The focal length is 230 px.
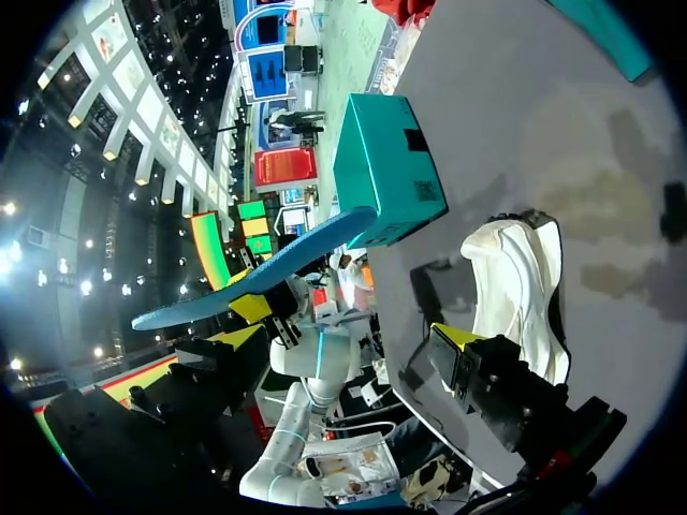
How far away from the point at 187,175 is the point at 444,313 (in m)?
8.32

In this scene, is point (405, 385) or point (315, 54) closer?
point (405, 385)

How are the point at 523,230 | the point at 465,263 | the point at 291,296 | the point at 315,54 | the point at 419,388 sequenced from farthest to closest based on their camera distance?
the point at 315,54 → the point at 419,388 → the point at 465,263 → the point at 291,296 → the point at 523,230

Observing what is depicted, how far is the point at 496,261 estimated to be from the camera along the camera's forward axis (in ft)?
0.64

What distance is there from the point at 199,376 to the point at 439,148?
469 millimetres

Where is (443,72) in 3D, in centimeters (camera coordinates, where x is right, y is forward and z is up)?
(18.1, 30.0, 32.5)

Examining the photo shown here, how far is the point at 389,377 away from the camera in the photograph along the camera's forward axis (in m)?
0.91

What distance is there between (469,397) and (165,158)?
7.87 metres

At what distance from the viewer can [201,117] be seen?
6.31 m

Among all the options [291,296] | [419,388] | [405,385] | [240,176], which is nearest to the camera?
[291,296]

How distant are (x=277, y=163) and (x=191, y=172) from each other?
10.392 ft

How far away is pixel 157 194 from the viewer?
495.7 centimetres

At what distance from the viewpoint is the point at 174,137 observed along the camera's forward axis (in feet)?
16.86

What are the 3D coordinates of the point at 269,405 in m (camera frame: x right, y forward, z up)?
(-1.717, 4.023, -3.546)

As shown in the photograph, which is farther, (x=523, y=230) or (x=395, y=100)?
(x=395, y=100)

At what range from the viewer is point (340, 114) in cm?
395.6

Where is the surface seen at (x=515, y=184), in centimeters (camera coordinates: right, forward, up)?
(22.7, 23.4, 8.5)

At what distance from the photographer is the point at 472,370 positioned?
64 mm

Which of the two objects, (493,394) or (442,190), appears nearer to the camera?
(493,394)

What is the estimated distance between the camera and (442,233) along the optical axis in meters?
0.43

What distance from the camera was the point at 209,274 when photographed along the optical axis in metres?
7.04

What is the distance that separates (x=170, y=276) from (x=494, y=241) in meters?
7.79

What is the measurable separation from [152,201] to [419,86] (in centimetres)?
739.8
